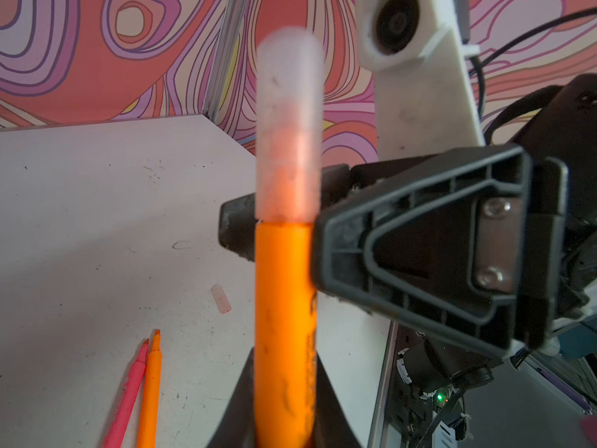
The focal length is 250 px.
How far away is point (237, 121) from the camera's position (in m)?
0.78

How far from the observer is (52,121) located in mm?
454

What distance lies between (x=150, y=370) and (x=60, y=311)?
0.391 ft

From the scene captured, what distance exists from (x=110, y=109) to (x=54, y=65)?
12.5 centimetres

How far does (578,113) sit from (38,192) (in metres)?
0.56

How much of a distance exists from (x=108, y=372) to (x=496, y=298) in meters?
0.33

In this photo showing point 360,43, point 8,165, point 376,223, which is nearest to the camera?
point 376,223

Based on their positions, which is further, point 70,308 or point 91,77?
point 91,77

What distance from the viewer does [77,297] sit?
27.9 cm

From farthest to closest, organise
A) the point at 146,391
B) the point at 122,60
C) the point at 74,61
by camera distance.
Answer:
1. the point at 122,60
2. the point at 74,61
3. the point at 146,391

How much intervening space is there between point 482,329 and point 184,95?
80.5 centimetres

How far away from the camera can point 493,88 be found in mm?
496

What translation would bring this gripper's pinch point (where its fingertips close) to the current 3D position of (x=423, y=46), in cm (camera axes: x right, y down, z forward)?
(5.9, -11.9, 1.2)

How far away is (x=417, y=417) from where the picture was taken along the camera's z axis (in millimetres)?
385

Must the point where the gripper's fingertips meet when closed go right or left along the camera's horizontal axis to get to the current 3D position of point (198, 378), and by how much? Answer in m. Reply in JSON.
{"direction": "left", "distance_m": 0.110}

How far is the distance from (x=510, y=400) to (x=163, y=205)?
0.75m

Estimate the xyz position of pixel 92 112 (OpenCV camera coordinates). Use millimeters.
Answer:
(-445, -225, 507)

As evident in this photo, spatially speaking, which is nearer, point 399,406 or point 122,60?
point 399,406

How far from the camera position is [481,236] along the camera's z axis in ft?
0.30

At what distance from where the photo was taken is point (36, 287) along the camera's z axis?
265 mm

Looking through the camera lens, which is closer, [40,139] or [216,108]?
[40,139]

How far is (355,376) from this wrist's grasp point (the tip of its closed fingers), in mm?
354

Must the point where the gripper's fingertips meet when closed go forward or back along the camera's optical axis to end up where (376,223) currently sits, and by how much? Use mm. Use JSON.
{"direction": "back", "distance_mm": 30}

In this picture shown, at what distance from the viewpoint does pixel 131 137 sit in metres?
0.51

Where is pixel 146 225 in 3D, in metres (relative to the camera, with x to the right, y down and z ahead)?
(-0.246, 0.002, 0.389)

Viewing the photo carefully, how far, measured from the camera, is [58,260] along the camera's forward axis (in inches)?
11.58

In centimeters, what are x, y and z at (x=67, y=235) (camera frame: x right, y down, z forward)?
(-31.3, 1.5, 31.8)
